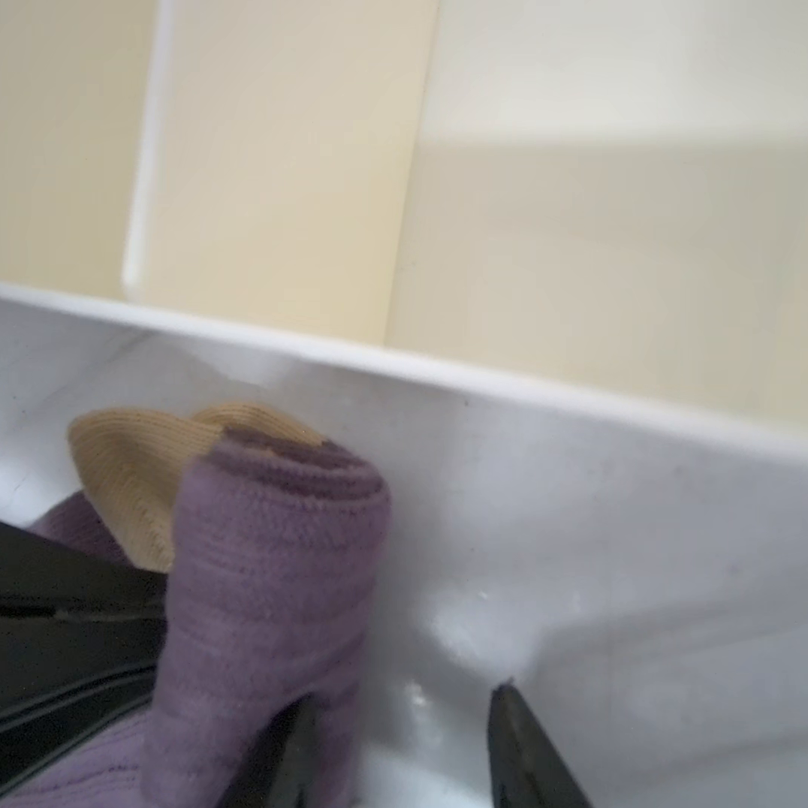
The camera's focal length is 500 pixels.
[request] alignment move for the roll located at (x=272, y=562)?
[a] left by 0.8 in, then up by 1.2 in
[b] right by 0.8 in, then down by 1.2 in
[c] left by 0.8 in, then down by 1.2 in
[d] right by 0.8 in, then up by 1.2 in
[reply] [a] left by 0.8 in, then up by 1.2 in
